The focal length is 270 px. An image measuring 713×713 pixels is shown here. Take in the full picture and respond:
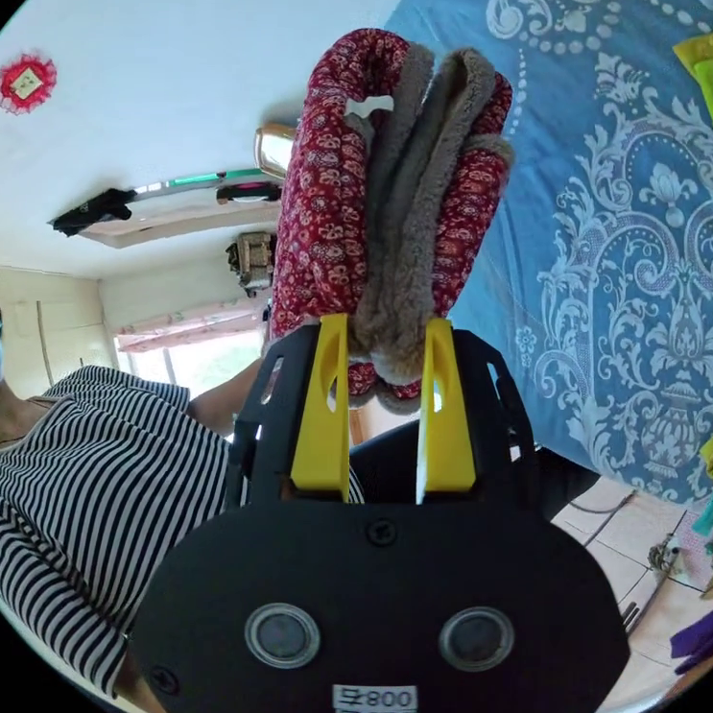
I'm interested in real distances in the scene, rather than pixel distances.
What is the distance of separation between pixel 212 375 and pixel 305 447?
380.9cm

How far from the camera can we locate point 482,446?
0.067 meters

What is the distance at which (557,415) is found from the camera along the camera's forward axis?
29.7cm

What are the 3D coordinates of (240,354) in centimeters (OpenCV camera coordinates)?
(-151.7, -0.2, 337.3)

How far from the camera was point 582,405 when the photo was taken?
0.256 m

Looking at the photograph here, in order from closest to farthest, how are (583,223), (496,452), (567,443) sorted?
(496,452) → (583,223) → (567,443)

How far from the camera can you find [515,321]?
1.120 feet

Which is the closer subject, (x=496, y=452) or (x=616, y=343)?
(x=496, y=452)

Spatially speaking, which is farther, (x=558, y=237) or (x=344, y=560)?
(x=558, y=237)

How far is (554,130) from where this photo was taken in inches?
7.15

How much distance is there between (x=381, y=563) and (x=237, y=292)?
3495mm

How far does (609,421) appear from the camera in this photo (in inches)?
8.57

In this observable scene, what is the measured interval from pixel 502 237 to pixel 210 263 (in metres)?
3.417

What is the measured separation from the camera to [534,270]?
0.941ft

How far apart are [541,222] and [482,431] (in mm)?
320

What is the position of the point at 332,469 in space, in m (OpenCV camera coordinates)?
(-0.006, 0.029, 0.066)

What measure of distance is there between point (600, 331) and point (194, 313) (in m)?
3.633

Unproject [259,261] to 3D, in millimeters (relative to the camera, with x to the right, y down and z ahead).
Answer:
(-972, -910, 2470)

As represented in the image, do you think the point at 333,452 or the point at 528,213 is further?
the point at 528,213

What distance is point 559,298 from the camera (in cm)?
26.2

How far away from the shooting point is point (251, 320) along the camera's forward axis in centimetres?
328.0

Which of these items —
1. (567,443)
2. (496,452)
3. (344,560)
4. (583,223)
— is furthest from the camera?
(567,443)
